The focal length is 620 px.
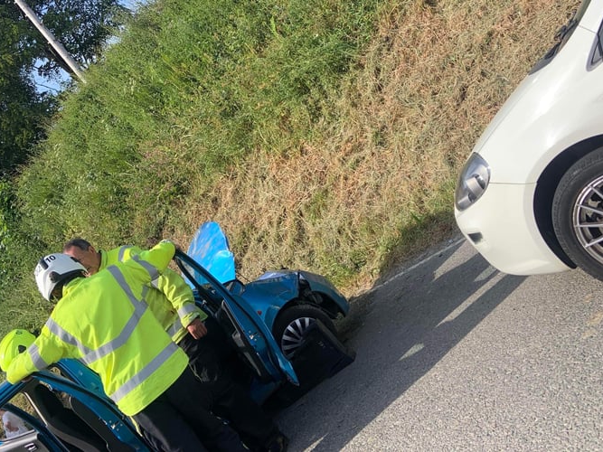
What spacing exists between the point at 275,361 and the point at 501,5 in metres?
4.98

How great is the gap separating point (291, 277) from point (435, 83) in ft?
10.7

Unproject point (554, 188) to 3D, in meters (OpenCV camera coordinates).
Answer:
(1.54, -0.23, 3.81)

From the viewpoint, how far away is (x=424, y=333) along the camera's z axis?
483 cm

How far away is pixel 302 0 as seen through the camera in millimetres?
8511

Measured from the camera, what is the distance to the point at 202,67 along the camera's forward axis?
998 centimetres

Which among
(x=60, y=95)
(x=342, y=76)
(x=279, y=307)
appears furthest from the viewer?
(x=60, y=95)

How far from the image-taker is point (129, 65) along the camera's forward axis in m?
12.0

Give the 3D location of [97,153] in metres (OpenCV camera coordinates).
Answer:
(-3.95, -1.41, 11.86)

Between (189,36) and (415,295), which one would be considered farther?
(189,36)

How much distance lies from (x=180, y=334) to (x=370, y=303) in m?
2.42

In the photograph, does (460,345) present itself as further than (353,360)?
No

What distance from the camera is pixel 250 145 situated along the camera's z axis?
29.0 feet

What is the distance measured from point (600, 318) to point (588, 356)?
36cm

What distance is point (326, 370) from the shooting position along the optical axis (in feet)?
16.0

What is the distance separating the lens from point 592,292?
399 cm

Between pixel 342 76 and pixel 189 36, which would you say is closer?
pixel 342 76

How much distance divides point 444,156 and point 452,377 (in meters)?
3.19

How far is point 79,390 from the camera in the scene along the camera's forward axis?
398 cm

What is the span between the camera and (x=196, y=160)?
380 inches

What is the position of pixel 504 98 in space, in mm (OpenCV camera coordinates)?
(2147, -1357, 6609)

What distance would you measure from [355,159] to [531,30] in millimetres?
2360

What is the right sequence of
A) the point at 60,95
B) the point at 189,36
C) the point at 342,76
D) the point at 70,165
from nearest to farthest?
1. the point at 342,76
2. the point at 189,36
3. the point at 70,165
4. the point at 60,95
